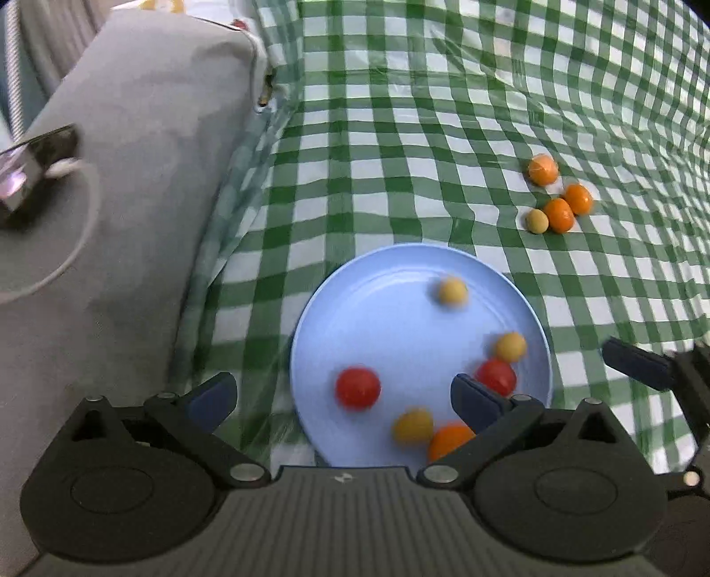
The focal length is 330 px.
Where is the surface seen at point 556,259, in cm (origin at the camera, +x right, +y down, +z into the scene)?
(22.1, -3.8, 29.5)

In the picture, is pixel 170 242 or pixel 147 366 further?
pixel 170 242

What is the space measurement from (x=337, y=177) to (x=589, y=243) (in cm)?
29.8

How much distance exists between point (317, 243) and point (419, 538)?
25.1 cm

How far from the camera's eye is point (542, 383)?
0.215m

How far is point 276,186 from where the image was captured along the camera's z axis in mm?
327

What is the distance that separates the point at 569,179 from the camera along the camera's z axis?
0.337m

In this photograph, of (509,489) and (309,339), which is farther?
(309,339)

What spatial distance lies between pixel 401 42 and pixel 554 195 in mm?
307

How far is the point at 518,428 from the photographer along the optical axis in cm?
7.3

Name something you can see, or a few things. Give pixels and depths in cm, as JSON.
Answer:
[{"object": "blue plate", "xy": [382, 311], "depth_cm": 25.4}]

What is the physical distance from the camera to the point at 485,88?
0.394m

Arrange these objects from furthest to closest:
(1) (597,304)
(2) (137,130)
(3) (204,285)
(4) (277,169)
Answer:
(4) (277,169)
(1) (597,304)
(3) (204,285)
(2) (137,130)

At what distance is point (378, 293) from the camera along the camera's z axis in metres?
0.259

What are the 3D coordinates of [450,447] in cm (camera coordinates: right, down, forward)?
(6.6, 9.6, 18.8)

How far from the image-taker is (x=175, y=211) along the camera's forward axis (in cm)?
21.5

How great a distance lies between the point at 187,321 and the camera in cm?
23.3

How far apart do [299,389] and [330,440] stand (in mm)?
40
